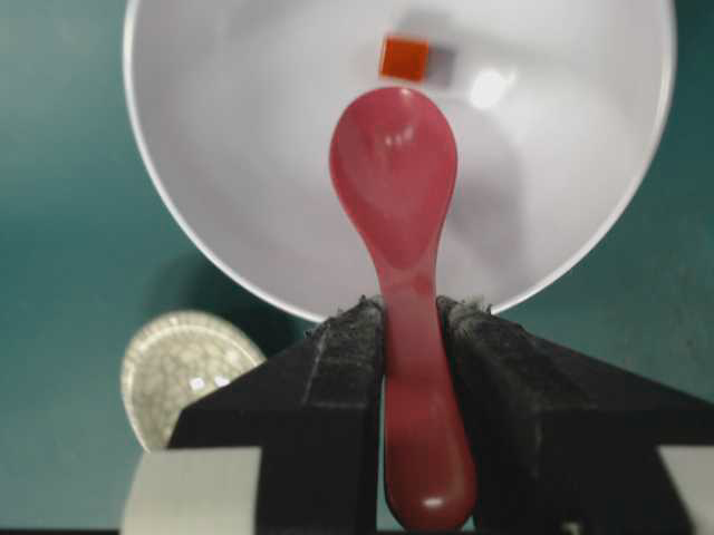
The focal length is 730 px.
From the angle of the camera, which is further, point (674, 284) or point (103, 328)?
point (103, 328)

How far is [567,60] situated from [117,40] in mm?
174

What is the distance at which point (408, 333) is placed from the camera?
0.142 m

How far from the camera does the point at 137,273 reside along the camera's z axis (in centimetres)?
31.0

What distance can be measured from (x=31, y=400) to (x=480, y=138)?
0.761ft

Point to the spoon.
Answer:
(393, 180)

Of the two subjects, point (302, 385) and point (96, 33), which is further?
point (96, 33)

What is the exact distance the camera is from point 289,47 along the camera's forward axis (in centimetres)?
26.1

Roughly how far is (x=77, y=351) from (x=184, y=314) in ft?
0.247

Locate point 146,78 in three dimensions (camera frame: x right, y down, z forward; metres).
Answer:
(-0.063, -0.061, 0.223)

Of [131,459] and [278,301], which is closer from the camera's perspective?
[278,301]

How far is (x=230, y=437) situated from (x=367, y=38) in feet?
0.689

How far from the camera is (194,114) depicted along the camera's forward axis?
239 millimetres

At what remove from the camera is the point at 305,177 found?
26.4 centimetres

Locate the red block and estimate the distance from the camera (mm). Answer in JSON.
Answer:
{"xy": [404, 58], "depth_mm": 251}

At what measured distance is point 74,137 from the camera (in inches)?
11.86

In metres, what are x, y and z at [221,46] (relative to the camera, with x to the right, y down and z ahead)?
(-0.045, -0.079, 0.246)

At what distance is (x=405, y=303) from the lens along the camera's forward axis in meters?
0.150

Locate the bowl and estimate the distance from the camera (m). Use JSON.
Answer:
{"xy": [224, 167], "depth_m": 0.245}

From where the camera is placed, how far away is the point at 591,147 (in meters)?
0.218
